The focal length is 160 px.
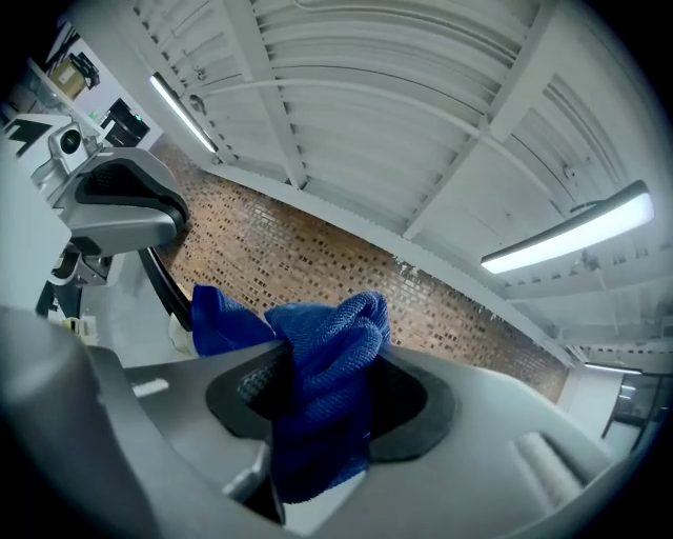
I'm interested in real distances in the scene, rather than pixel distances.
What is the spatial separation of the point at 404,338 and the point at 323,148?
6.189ft

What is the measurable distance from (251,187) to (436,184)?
1964 mm

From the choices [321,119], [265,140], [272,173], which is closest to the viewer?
[321,119]

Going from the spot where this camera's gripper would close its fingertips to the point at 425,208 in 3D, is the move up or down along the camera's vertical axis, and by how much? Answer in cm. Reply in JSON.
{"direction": "up", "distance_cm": 48.1}

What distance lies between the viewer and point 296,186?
1683mm

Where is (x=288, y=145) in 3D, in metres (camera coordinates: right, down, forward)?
(-0.414, -1.065, 1.186)

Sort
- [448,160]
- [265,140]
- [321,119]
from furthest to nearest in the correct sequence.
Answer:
[265,140] → [321,119] → [448,160]

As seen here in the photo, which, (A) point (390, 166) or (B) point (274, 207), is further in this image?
(B) point (274, 207)

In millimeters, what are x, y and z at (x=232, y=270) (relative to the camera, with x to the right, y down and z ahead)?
(-1092, 53, 1518)

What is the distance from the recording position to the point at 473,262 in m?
1.404

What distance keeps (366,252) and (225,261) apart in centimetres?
151.4

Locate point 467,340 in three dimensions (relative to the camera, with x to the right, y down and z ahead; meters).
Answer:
(1.415, 0.808, 1.305)

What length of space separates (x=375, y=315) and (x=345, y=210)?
5.395 ft

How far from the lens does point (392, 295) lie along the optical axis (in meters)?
1.434

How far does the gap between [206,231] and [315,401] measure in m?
2.277

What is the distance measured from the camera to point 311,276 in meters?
1.490

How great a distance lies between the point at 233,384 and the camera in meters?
0.045

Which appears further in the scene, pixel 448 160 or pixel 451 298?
pixel 451 298

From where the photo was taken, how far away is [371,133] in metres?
0.877

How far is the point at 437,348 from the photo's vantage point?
1.315 meters

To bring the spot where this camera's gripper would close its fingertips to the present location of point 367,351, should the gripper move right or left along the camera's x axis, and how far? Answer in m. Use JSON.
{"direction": "right", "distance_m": 0.023}

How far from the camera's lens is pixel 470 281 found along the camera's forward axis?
1.417 m

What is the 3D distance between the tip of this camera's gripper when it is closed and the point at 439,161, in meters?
1.210

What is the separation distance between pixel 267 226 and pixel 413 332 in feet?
6.025

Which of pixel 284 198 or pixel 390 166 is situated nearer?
pixel 390 166

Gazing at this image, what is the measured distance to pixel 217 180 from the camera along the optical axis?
179.4cm

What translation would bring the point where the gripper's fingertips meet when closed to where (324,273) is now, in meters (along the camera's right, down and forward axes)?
(-0.095, 0.024, 1.385)
